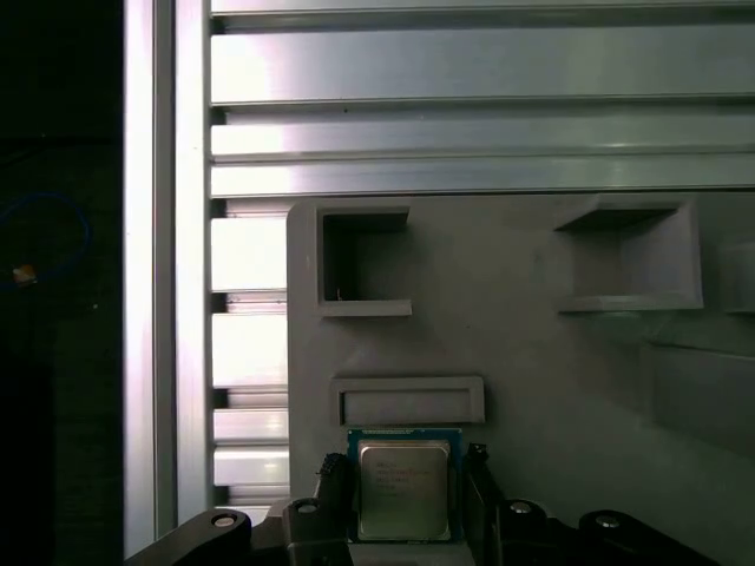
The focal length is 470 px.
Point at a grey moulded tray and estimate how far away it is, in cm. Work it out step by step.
Position in the image: (632, 244)
Edge pixels: (571, 254), (698, 250)
Size in the image = sqrt((698 - 571)**2 + (254 - 250)**2) = 127 px
True size ~ 4.7 cm
Depth = focal length * true size / size in the image = 470 * 4.7 / 127 = 17.4 cm
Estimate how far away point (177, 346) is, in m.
0.197
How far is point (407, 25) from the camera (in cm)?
20.2
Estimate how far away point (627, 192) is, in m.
0.197
